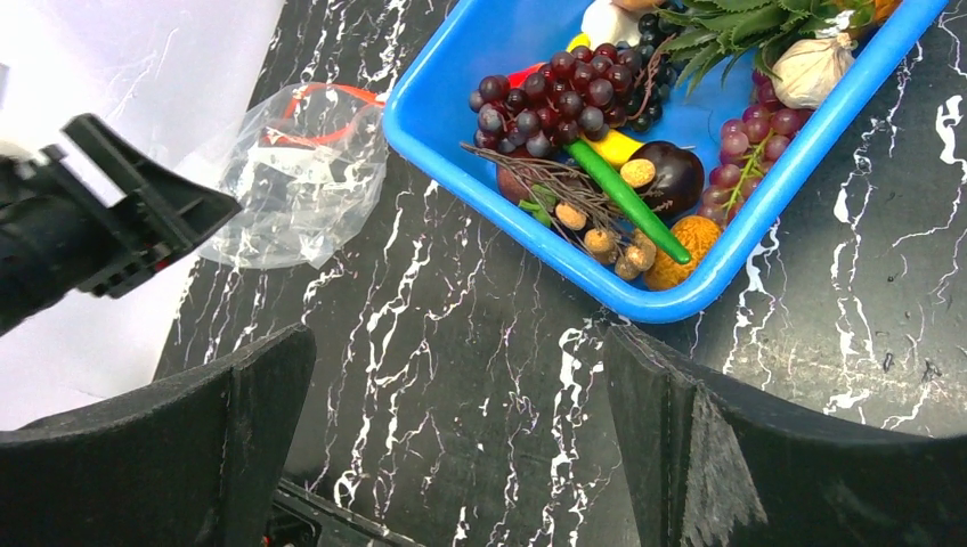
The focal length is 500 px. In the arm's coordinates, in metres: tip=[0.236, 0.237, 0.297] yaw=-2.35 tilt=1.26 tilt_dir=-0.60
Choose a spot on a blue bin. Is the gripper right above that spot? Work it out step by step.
Blue bin: at (498, 34)
Going straight down, the gripper lands at: (640, 404)
Offset right in the image ≈ -0.069 m
Offset up in the image ≈ 0.318 m
Image right, in the arm's axes = (cos(yaw), sin(yaw)) = (cos(-2.35), sin(-2.35)) = (-0.703, -0.711)
Image up, in the arm's axes = (-sin(yaw), cos(yaw)) = (0.711, -0.703)
Move = offset right · image right + offset up · image up = -0.069 · (-0.703, -0.711) + 0.318 · (0.711, -0.703) = (0.275, -0.174) m
Target = tip + move = (0.236, 0.237) + (0.275, -0.174) = (0.511, 0.063) m
Distance to move = √(0.275² + (-0.174)²) = 0.325 m
Lined up (within 0.02 m)? 0.325 ≥ 0.02, so no
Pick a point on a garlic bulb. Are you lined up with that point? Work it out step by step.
Garlic bulb: at (814, 63)
Going straight down, the gripper lands at: (640, 404)
Offset right in the image ≈ 0.150 m
Offset up in the image ≈ 0.201 m
Image right, in the arm's axes = (cos(yaw), sin(yaw)) = (cos(-2.35), sin(-2.35)) = (-0.703, -0.711)
Image up, in the arm's axes = (-sin(yaw), cos(yaw)) = (0.711, -0.703)
Move = offset right · image right + offset up · image up = 0.150 · (-0.703, -0.711) + 0.201 · (0.711, -0.703) = (0.037, -0.248) m
Target = tip + move = (0.236, 0.237) + (0.037, -0.248) = (0.273, -0.011) m
Distance to move = √(0.037² + (-0.248)²) = 0.251 m
Lined up (within 0.02 m)? 0.251 ≥ 0.02, so no
